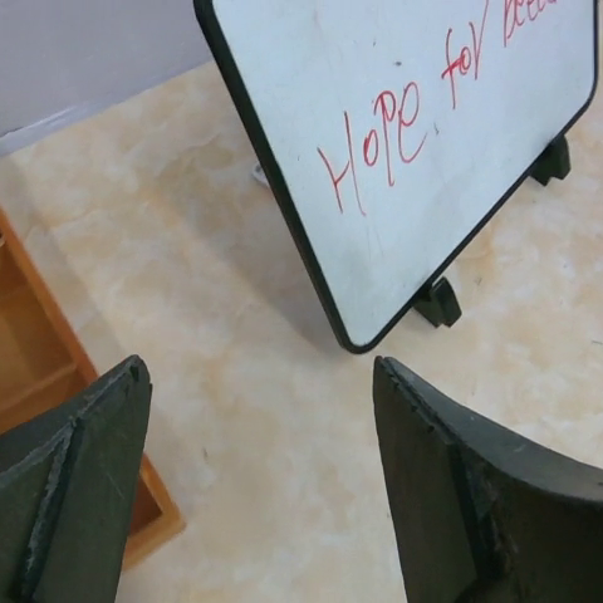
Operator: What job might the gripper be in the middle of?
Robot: Possibly writing on or wiping a board
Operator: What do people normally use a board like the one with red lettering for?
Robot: It is normally used for writing notes or messages that can be wiped off later.
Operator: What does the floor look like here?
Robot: It is a glossy beige floor with a mottled, marble-like pattern.
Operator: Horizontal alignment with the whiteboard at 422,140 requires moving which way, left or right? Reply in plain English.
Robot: In the photo, the whiteboard at 422,140 is found to the right of the gripper.
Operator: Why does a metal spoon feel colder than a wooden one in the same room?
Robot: Metal conducts heat away from your hand faster than wood does.
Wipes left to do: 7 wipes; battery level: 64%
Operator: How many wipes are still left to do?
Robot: There are 7 wipes left to do.
